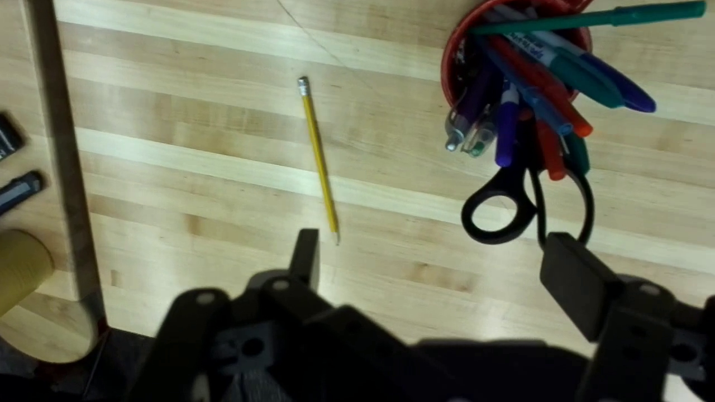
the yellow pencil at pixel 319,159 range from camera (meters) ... 0.404
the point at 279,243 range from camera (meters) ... 0.461
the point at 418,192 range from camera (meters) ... 0.407
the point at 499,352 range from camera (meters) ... 0.092
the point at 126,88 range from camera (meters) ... 0.410
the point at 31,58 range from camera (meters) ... 0.416
